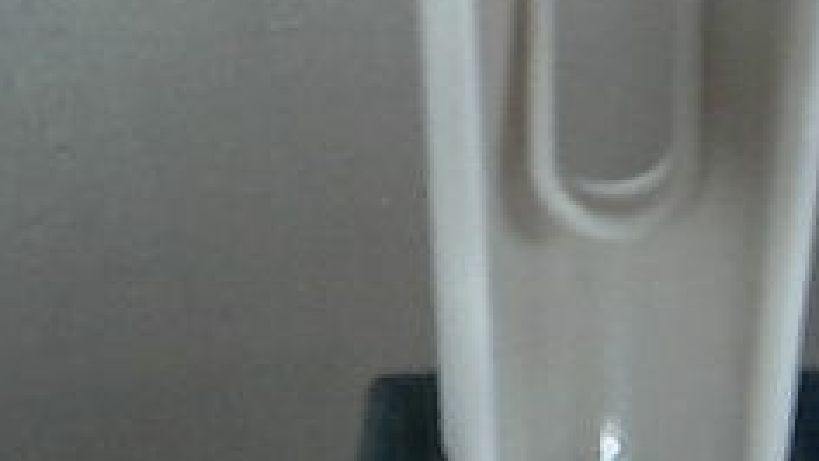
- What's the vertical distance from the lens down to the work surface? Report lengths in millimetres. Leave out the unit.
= 229
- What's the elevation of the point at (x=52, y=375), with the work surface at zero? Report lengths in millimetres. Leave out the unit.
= 0
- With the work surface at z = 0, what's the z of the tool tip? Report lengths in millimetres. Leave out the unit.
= 78
